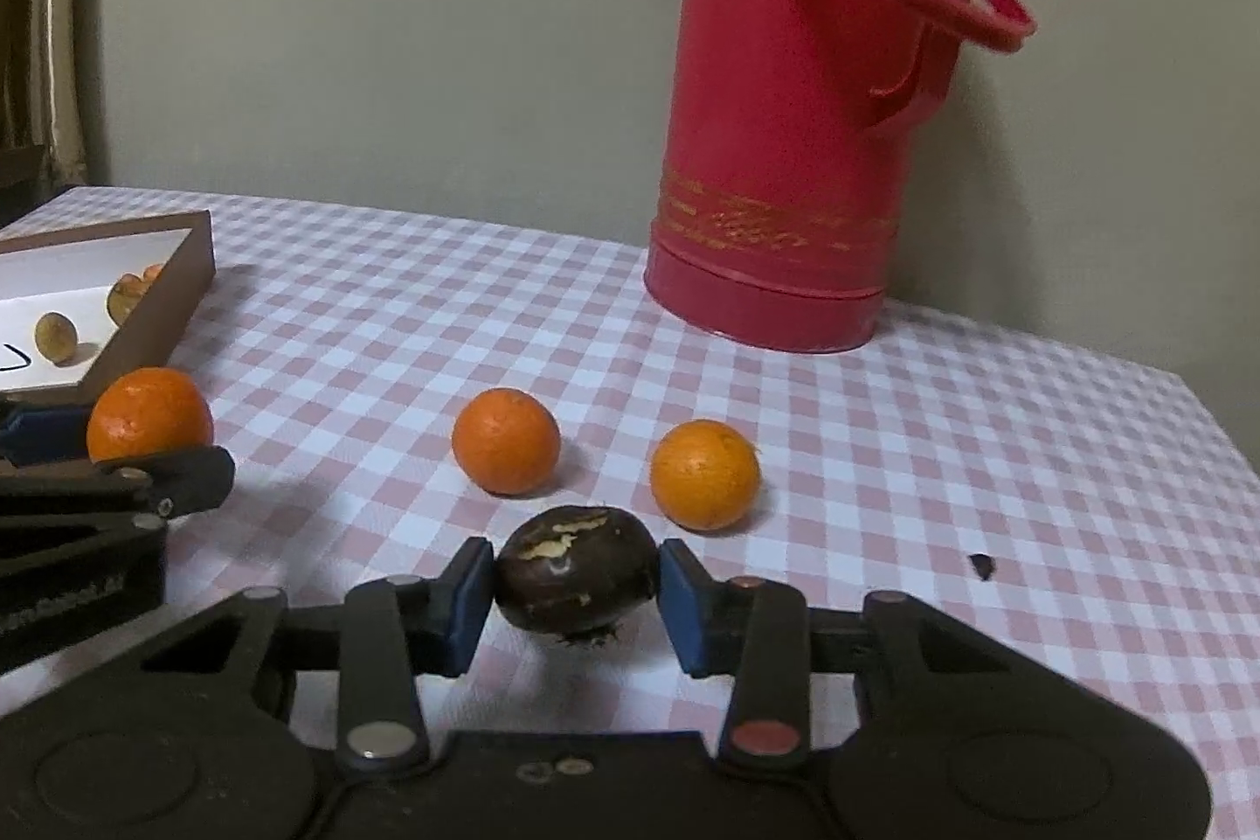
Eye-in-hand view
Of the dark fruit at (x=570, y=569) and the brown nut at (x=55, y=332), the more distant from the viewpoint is the brown nut.
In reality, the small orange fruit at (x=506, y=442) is 3.8 cm wide.
